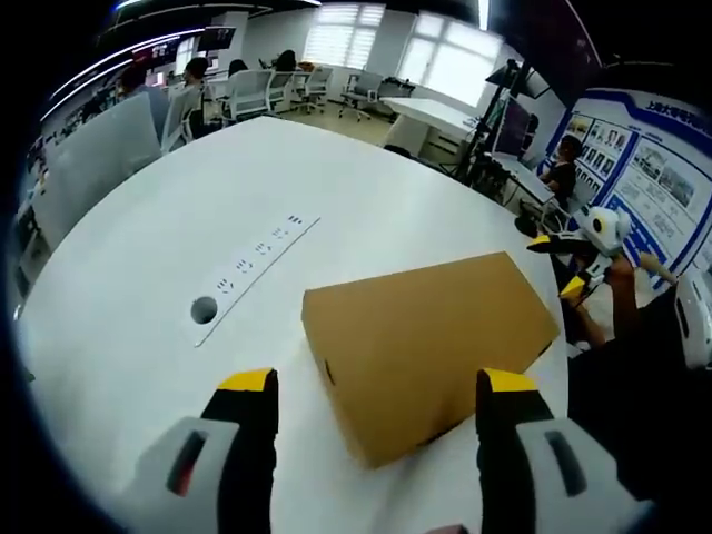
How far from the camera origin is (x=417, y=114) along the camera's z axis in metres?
1.680

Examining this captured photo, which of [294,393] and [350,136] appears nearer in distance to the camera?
[294,393]

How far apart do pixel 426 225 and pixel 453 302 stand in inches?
10.79

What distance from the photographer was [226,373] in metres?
0.205

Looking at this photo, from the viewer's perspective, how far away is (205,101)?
2.026 metres

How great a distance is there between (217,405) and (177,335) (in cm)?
22.8

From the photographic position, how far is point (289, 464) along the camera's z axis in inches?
6.43

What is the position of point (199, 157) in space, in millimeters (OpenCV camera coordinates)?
(-466, -304, 453)

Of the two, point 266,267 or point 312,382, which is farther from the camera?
point 266,267

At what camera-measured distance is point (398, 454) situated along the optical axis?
128mm

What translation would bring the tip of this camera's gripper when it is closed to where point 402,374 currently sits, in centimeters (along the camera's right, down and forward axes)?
(2.6, 3.1, 4.5)

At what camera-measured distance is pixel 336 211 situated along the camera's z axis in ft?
1.391

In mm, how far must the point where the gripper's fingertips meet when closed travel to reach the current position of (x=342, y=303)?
80

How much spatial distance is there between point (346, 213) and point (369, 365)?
1.050ft

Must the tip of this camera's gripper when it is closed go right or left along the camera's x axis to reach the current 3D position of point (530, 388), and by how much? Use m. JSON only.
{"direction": "right", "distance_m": 0.073}

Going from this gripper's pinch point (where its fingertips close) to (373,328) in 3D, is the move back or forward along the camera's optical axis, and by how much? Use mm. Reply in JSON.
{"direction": "forward", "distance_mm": 66}

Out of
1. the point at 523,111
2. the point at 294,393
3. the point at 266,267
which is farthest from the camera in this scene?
the point at 523,111

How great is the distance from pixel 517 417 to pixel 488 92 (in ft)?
15.825

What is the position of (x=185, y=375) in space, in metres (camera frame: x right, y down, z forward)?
(-0.212, 0.120, 0.183)

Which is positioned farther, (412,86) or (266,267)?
(412,86)

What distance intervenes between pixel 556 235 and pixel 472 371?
32.8cm

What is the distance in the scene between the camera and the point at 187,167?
0.416m

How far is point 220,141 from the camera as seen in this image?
0.530 metres

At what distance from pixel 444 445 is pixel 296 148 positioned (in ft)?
2.347

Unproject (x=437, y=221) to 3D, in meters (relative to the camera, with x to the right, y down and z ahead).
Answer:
(0.143, -0.105, 0.493)

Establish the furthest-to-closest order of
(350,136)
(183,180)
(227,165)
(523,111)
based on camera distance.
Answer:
(350,136) → (523,111) → (227,165) → (183,180)

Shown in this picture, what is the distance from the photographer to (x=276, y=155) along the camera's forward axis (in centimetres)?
52.1
